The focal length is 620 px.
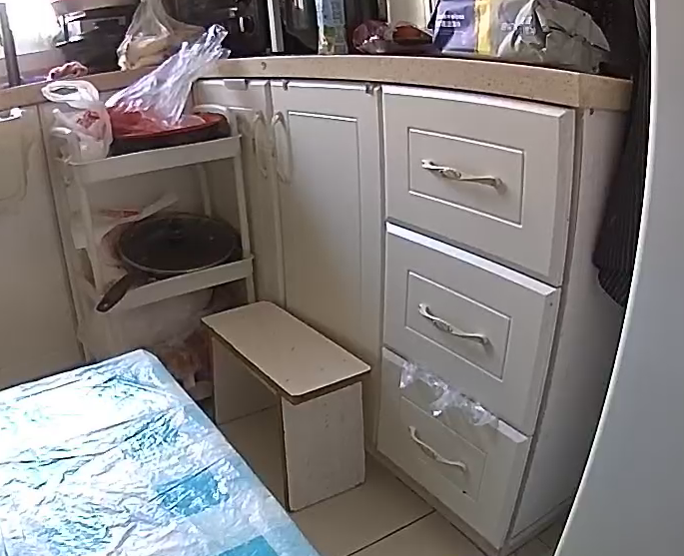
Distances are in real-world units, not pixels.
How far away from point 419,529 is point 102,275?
853mm

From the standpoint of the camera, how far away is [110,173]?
1.122 m

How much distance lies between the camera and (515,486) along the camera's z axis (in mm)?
871

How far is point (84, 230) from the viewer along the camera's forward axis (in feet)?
3.918

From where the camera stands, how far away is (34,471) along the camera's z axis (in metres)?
0.536

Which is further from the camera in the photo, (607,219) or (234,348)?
(234,348)

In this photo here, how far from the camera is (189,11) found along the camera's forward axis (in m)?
1.662

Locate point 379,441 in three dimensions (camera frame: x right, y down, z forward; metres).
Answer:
(0.076, 0.301, 1.127)

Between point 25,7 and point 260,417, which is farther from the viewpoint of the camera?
point 25,7

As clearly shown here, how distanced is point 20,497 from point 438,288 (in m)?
0.650

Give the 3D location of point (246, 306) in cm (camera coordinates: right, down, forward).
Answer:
(-20.7, 6.2, 132.1)

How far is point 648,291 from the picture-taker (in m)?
0.504

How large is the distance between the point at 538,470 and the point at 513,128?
493 mm

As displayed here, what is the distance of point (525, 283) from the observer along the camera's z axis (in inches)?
30.98

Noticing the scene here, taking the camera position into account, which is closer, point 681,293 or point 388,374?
point 681,293

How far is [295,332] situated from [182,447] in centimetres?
62.6

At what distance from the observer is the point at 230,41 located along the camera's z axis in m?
1.516

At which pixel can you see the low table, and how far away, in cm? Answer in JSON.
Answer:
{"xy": [48, 535], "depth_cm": 45.5}
